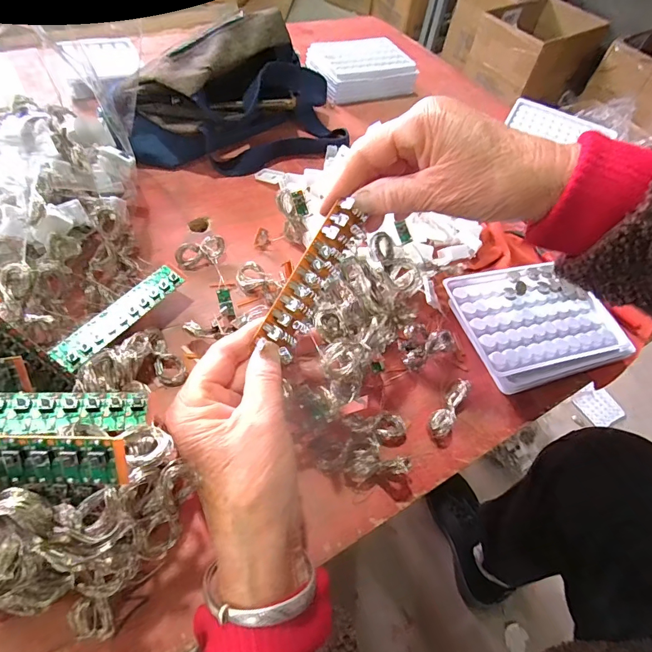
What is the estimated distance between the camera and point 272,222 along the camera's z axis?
0.402 metres

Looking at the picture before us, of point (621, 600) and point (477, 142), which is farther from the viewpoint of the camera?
point (621, 600)

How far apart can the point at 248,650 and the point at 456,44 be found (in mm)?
2259

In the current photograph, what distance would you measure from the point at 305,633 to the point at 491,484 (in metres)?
0.705

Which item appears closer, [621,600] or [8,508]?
[8,508]

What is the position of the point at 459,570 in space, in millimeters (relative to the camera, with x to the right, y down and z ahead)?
(232, 425, 714)

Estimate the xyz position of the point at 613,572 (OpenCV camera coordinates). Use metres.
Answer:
(0.253, 0.217, 0.363)

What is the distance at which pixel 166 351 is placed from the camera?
0.310 m

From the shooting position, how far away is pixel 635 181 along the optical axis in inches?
7.99

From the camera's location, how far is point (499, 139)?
0.707ft

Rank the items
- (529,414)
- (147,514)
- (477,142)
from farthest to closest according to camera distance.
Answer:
(529,414) → (477,142) → (147,514)

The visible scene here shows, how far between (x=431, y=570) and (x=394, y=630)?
11.2 cm

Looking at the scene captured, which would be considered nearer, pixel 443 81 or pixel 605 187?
pixel 605 187

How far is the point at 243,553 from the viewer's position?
190 millimetres

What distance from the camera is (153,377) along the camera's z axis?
296 mm

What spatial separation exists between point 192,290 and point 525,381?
0.280 m

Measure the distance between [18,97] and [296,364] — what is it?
392 millimetres

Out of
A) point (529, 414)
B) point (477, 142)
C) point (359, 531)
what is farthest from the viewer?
point (529, 414)

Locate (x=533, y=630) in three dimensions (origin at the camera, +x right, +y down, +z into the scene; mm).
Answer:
(349, 512, 693)

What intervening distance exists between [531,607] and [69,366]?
814 millimetres

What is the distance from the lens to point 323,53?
0.551m

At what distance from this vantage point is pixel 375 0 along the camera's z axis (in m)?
2.037

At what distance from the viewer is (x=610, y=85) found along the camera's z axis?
1482 millimetres
